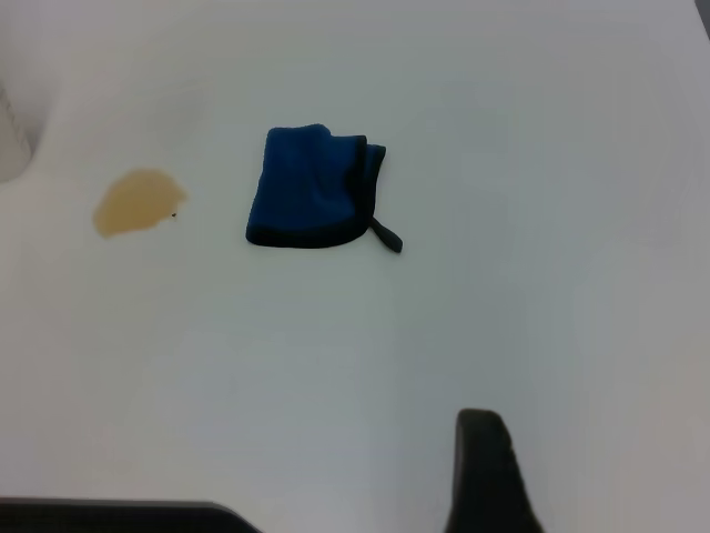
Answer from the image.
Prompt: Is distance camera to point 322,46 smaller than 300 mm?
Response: No.

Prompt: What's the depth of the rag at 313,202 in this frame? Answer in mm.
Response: Approximately 580 mm.

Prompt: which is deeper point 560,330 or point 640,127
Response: Point 640,127.

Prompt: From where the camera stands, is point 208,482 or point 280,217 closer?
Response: Point 208,482.

